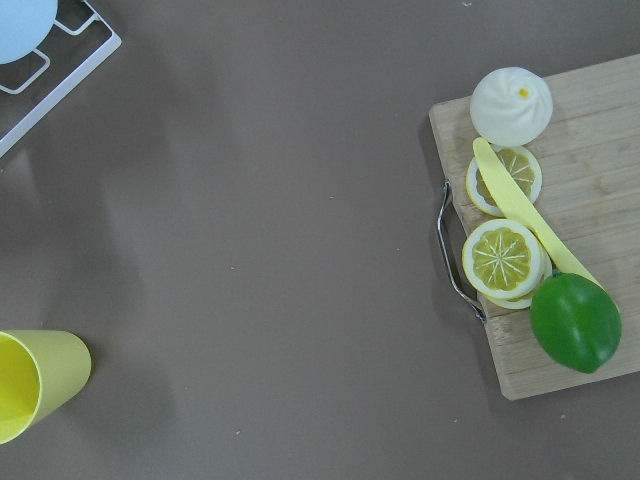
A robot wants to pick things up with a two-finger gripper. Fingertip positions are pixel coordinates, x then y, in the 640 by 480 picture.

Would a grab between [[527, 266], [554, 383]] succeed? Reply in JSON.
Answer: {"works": false, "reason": "slips"}

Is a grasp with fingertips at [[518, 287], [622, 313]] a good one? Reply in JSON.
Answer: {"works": true}

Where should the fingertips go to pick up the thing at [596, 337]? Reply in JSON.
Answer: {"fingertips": [[556, 381], [571, 260]]}

